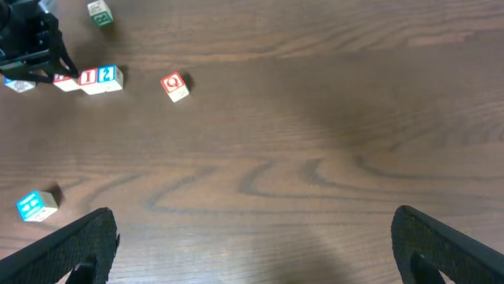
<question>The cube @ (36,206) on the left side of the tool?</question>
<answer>yes</answer>
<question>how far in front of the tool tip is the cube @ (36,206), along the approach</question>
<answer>Along the tool axis, the cube @ (36,206) sits beyond the tool tip by 23.1 cm.</answer>
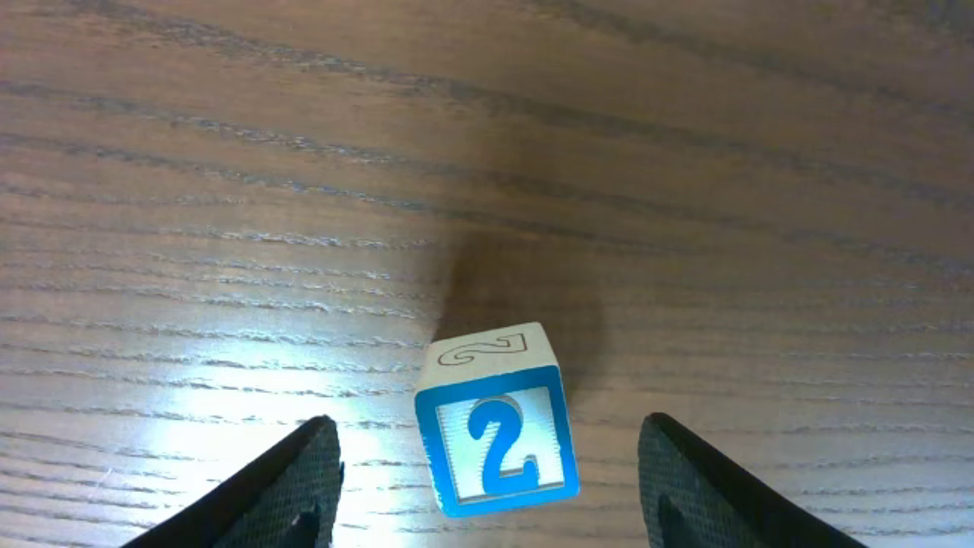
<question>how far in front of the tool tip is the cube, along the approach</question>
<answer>Along the tool axis, the cube sits beyond the tool tip by 0.6 cm.</answer>
